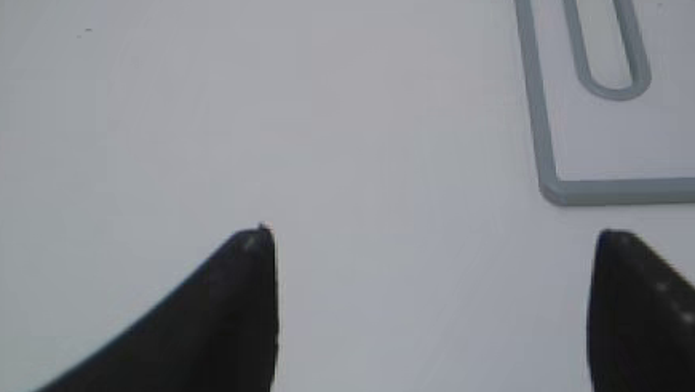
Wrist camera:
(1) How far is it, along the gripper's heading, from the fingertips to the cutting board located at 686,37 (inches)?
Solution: roughly 12.9 in
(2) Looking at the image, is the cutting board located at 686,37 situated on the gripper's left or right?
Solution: right
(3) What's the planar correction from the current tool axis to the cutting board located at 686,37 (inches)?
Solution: 5.8 in to the right; 2.4 in down
